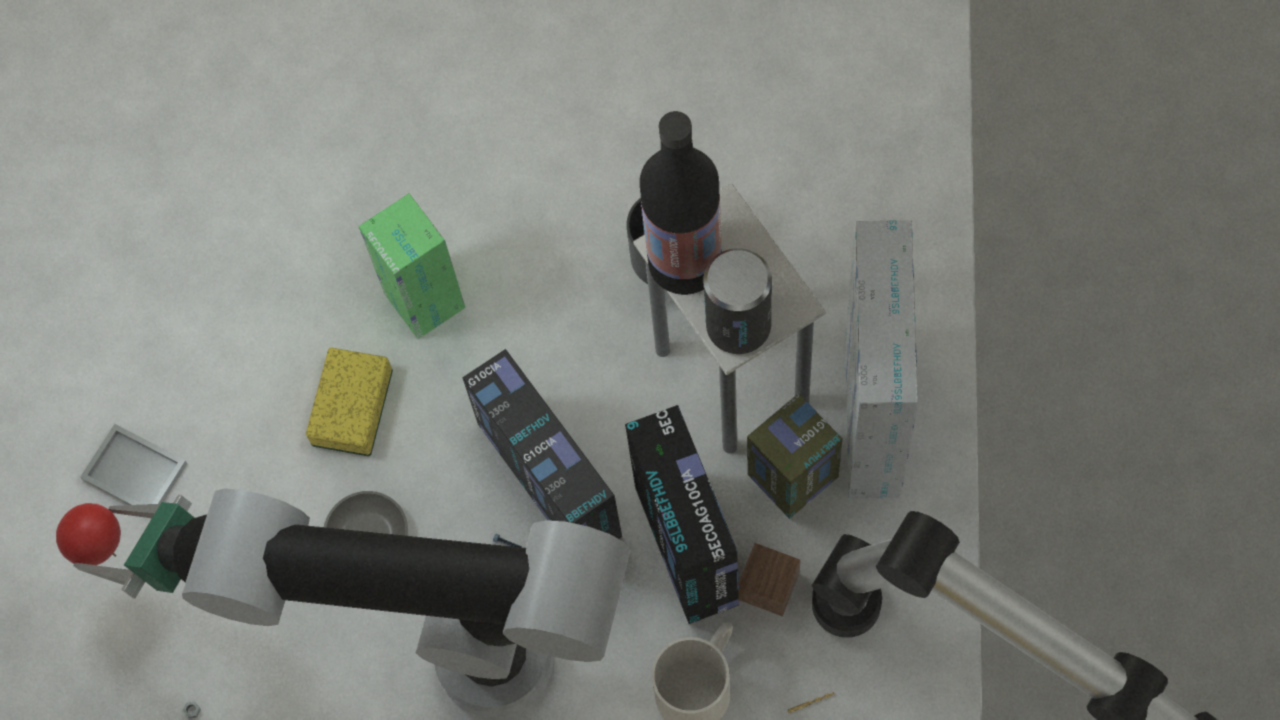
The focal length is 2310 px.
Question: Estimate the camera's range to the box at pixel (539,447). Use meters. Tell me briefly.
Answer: Approximately 2.44 m.

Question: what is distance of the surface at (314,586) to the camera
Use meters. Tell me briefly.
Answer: The surface at (314,586) sits about 2.19 m away.

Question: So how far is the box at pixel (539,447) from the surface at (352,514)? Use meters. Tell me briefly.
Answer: That's roughly 0.27 m.

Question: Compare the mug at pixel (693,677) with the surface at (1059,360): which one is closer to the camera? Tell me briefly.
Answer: That's the mug at pixel (693,677).

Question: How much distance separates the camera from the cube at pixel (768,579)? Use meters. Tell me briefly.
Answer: 2.48 m, roughly.

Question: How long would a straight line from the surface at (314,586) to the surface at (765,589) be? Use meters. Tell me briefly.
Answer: My estimate is 0.53 m.

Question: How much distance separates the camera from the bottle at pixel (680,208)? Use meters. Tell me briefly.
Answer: The depth is 2.17 m.

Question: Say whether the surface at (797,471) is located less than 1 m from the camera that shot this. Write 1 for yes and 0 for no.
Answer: 0

